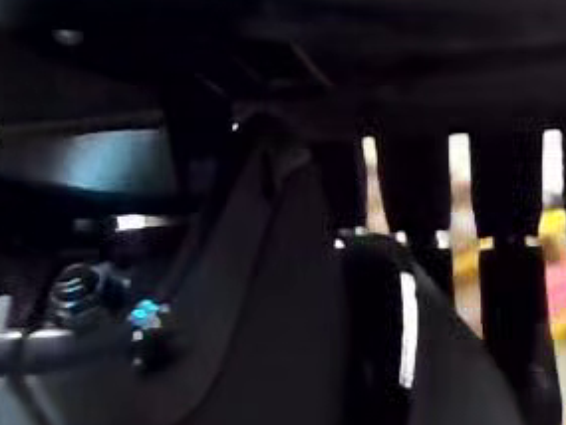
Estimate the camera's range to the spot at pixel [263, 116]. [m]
0.072 m, roughly.
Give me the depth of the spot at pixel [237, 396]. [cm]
Depth: 5.9 cm.
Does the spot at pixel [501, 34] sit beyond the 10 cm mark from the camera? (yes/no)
No.
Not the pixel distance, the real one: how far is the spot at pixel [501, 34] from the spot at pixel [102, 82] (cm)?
Best guess: 4.1 cm.
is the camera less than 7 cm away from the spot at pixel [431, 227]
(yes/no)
No.
